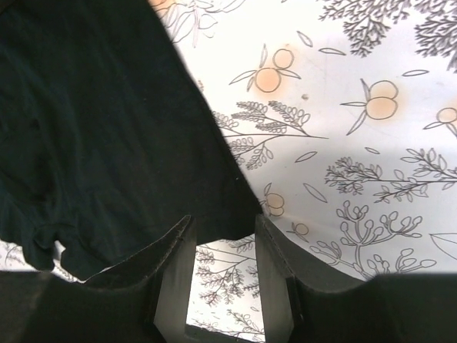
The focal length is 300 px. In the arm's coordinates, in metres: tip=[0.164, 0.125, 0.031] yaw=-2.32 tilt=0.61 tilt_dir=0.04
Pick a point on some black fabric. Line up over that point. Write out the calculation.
Black fabric: pixel (105, 149)
Going straight down, the gripper lands at: (242, 203)
Error right in the picture ≈ -0.094 m
Error up in the picture ≈ 0.018 m
Picture right, in the arm's axes = (cos(yaw), sin(yaw)) = (cos(-2.32), sin(-2.32)) = (-0.681, -0.732)
Picture up, in the arm's axes = (-sin(yaw), cos(yaw)) = (0.732, -0.681)
Move = error right × picture right + error up × picture up = -0.094 × (-0.681, -0.732) + 0.018 × (0.732, -0.681) = (0.077, 0.057) m
New position = tip + move = (0.164, 0.125) + (0.077, 0.057) = (0.241, 0.182) m
Length of the move = √(0.077² + 0.057²) = 0.096 m
Lined up already (within 0.02 m)? 0.096 ≥ 0.02, so no
